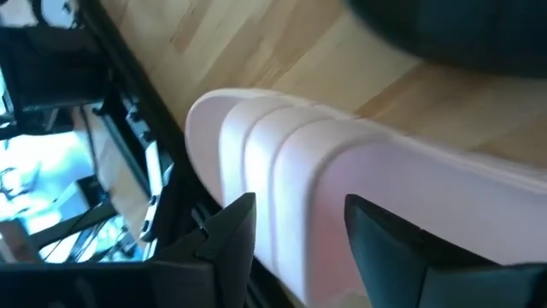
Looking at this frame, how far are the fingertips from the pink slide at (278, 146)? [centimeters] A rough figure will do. Roughly 3 centimeters.
